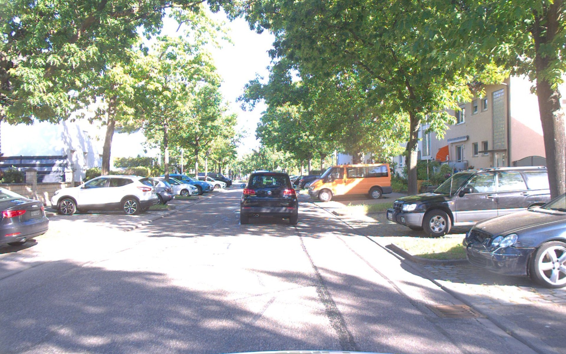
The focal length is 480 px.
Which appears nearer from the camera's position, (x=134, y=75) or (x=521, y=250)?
(x=521, y=250)

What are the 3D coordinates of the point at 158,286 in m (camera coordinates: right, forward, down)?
(-1.80, 6.63, 1.50)

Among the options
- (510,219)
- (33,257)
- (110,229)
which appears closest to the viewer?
(510,219)

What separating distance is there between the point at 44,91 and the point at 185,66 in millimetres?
14686

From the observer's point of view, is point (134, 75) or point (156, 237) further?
point (134, 75)

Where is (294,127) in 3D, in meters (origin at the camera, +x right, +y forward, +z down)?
(0.74, 50.09, -4.70)

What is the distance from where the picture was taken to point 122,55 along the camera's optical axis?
1628 cm

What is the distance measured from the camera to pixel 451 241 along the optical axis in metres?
9.73

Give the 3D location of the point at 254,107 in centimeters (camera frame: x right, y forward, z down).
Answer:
(-232, 3374, -450)

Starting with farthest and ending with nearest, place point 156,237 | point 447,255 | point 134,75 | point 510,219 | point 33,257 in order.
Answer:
point 134,75, point 156,237, point 33,257, point 447,255, point 510,219

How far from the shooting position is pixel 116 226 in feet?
50.0

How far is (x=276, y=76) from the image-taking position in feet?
84.5

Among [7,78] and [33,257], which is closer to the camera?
[33,257]

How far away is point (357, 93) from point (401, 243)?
22.7 metres

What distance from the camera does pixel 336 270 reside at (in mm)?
7661

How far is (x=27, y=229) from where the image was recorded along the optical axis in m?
10.1

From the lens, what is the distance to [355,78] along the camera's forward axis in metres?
28.3

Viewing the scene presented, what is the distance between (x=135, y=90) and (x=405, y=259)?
20.0m

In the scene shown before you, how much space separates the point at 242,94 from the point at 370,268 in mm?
25183

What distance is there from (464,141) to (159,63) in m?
21.8

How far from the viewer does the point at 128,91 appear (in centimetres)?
2216

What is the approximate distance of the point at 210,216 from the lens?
59.1ft

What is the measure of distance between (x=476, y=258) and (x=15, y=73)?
1133 centimetres
